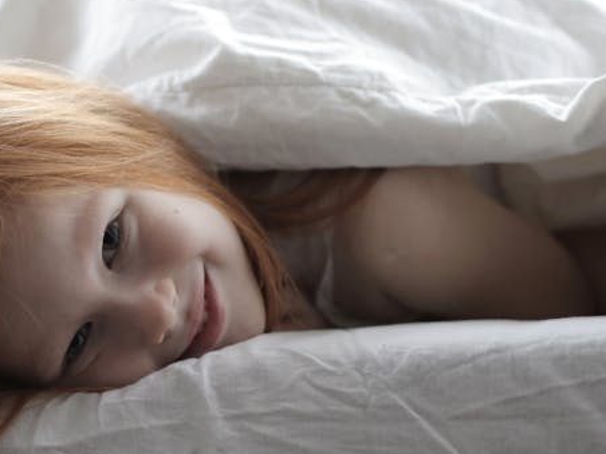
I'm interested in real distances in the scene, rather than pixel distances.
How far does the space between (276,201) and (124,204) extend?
0.14 meters

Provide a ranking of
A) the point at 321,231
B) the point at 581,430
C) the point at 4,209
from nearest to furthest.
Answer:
the point at 581,430
the point at 4,209
the point at 321,231

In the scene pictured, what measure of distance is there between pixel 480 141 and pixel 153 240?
0.20 metres

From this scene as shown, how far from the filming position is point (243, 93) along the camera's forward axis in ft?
2.56

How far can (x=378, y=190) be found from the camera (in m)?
0.83

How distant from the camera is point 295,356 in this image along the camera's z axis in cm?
64

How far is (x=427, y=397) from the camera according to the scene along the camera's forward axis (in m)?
0.61

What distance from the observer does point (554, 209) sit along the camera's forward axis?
89cm

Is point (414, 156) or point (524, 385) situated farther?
point (414, 156)

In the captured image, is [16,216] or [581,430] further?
[16,216]

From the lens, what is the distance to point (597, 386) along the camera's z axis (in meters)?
0.60

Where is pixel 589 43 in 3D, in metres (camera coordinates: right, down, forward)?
(0.18, -0.12, 0.88)

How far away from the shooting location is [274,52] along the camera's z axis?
0.78 m

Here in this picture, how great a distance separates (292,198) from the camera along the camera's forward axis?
0.86m

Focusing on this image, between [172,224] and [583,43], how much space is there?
1.00 ft

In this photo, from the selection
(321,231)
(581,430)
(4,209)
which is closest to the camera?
(581,430)

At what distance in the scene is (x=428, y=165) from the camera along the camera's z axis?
2.69ft

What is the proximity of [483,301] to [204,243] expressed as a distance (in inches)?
7.5

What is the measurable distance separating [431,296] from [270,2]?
0.70ft

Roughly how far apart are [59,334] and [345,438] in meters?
0.19

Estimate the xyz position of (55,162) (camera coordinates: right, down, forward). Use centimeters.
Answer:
(-14, -4, 74)

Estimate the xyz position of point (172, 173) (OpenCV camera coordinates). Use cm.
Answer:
(-8, -3, 79)
